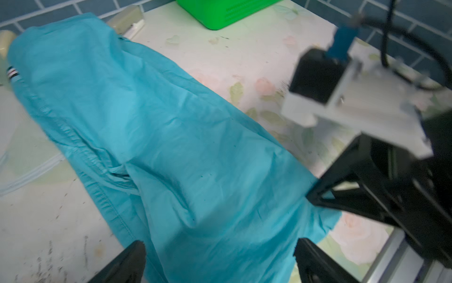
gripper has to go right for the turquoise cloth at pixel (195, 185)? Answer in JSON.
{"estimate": false}

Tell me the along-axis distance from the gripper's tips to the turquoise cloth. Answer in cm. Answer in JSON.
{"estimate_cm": 9}

